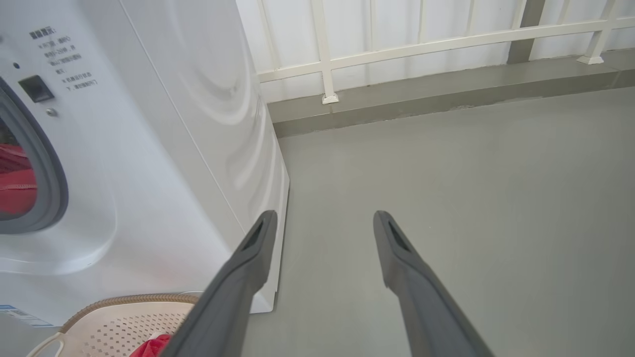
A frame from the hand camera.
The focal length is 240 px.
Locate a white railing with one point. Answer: (421, 44)
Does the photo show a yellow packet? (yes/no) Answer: No.
